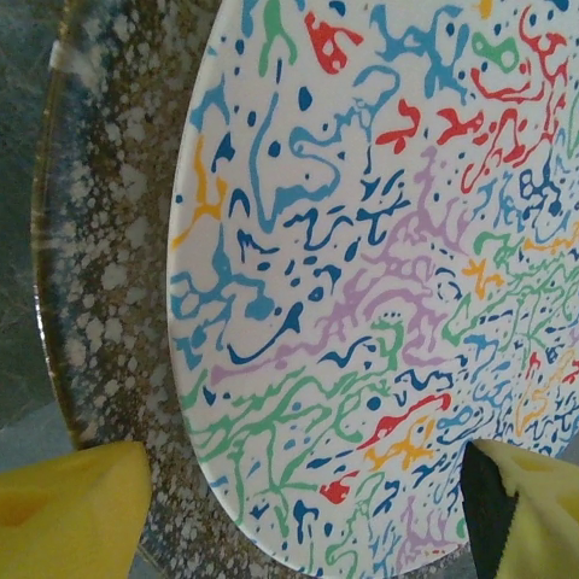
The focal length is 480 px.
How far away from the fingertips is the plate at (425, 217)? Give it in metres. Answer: About 0.074 metres from the plate at (425, 217).
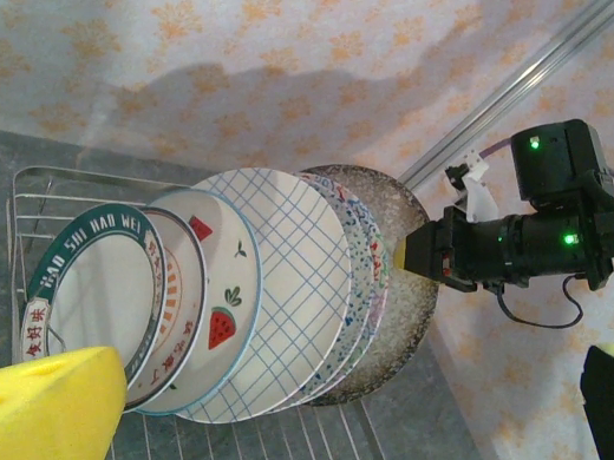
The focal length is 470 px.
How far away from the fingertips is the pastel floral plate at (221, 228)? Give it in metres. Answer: About 0.363 metres from the pastel floral plate at (221, 228).
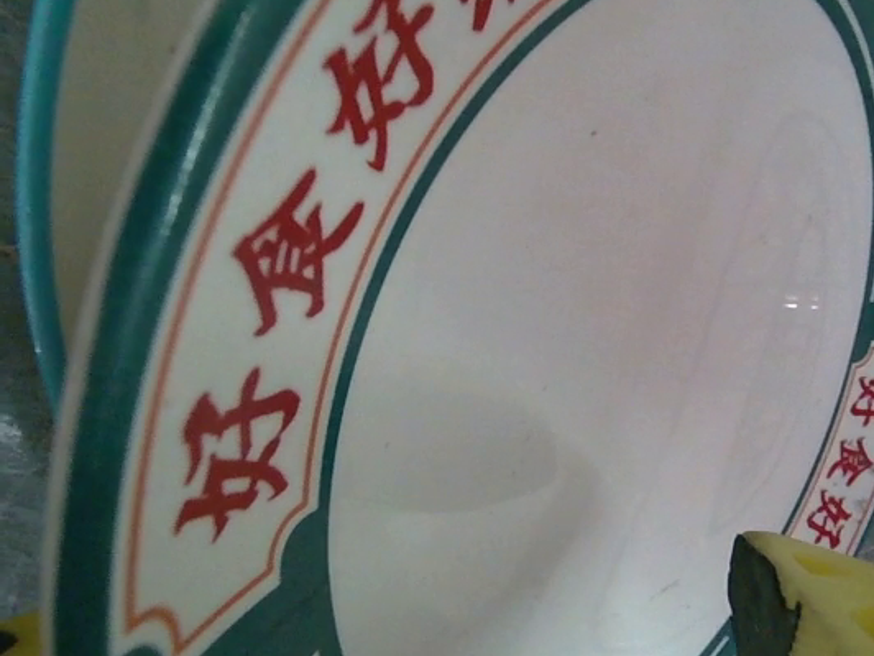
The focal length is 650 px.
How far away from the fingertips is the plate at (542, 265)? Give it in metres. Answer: About 0.047 metres from the plate at (542, 265).
